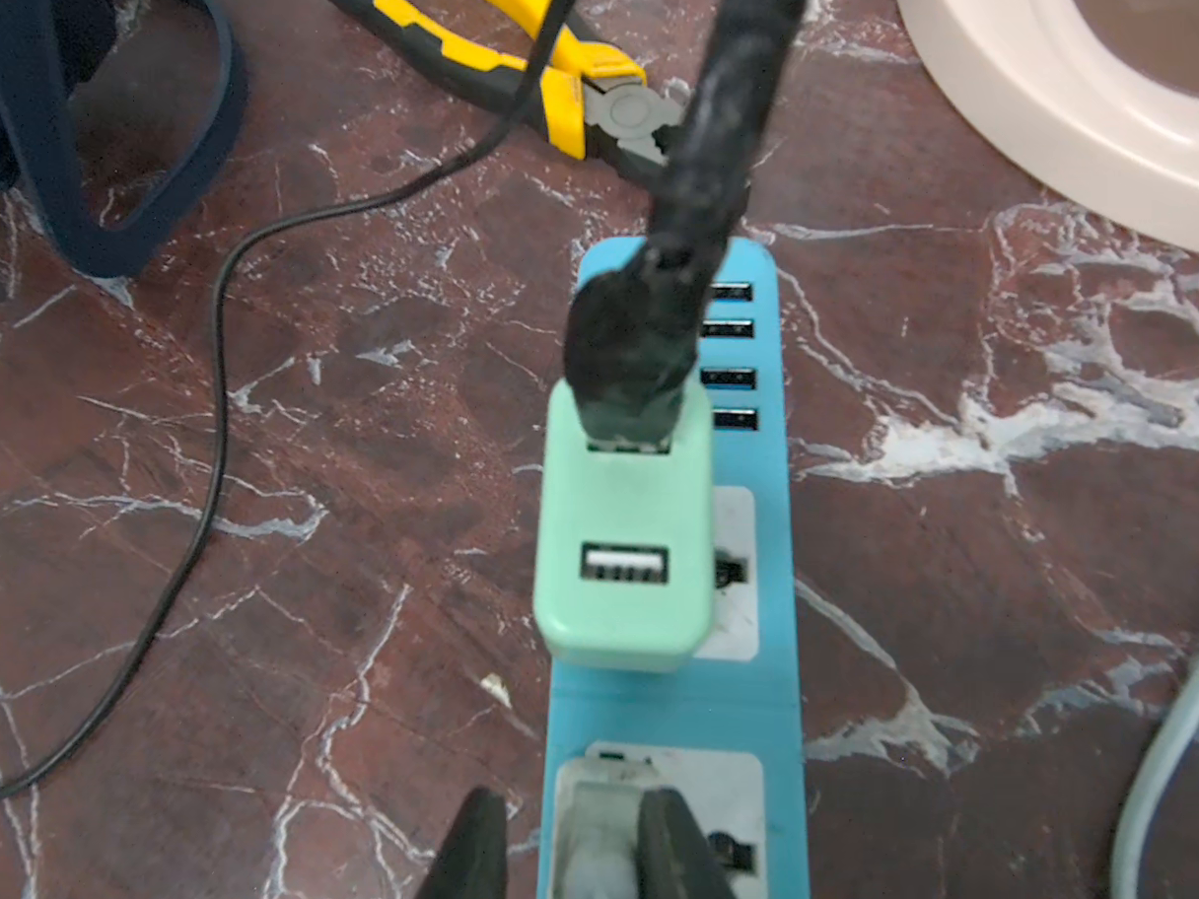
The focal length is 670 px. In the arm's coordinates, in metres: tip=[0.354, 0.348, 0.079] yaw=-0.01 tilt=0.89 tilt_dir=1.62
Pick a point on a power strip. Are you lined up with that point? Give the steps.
Power strip: pixel (670, 711)
Where the gripper would land if it went straight down: (572, 822)
Offset right in the picture: about 0.017 m
Offset up in the picture: about 0.016 m
Picture right, in the arm's axes = (cos(yaw), sin(yaw)) = (cos(-0.01), sin(-0.01)) = (1.000, -0.010)
Picture up, in the arm's axes = (-sin(yaw), cos(yaw)) = (0.010, 1.000)
Move = offset right * picture right + offset up * picture up = 0.017 * (1.000, -0.010) + 0.016 * (0.010, 1.000) = (0.017, 0.016) m
Goal = tip + move = (0.354, 0.348) + (0.017, 0.016) = (0.371, 0.364) m
Length of the move = sqrt(0.017^2 + 0.016^2) = 0.023 m
Lined up (within 0.02 m)? 0.023 >= 0.02, so no
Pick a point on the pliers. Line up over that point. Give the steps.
Pliers: pixel (564, 106)
Where the gripper would land if it went straight down: (572, 822)
Offset right in the picture: about -0.006 m
Offset up in the picture: about 0.179 m
Picture right, in the arm's axes = (cos(yaw), sin(yaw)) = (cos(-0.01), sin(-0.01)) = (1.000, -0.010)
Picture up, in the arm's axes = (-sin(yaw), cos(yaw)) = (0.010, 1.000)
Move = offset right * picture right + offset up * picture up = -0.006 * (1.000, -0.010) + 0.179 * (0.010, 1.000) = (-0.004, 0.179) m
Goal = tip + move = (0.354, 0.348) + (-0.004, 0.179) = (0.350, 0.527) m
Length of the move = sqrt((-0.004)^2 + 0.179^2) = 0.179 m
Lined up before the move (within 0.02 m)? 0.179 >= 0.02, so no
